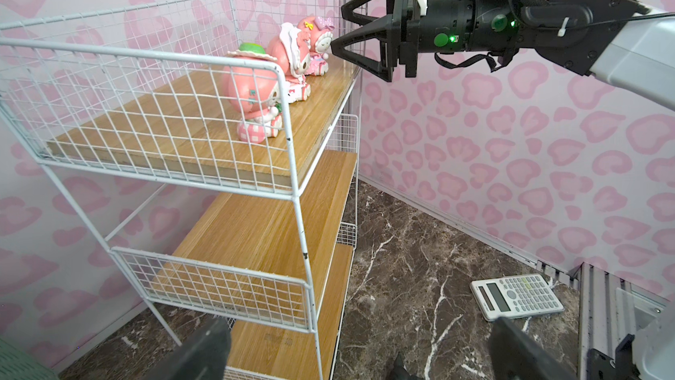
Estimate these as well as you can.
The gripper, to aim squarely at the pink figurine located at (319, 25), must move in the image up.
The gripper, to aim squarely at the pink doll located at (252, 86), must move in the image up.
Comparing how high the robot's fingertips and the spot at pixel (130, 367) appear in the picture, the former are higher.
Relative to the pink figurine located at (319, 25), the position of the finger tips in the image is lower.
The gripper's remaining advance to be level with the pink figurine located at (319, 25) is 11.3 inches.
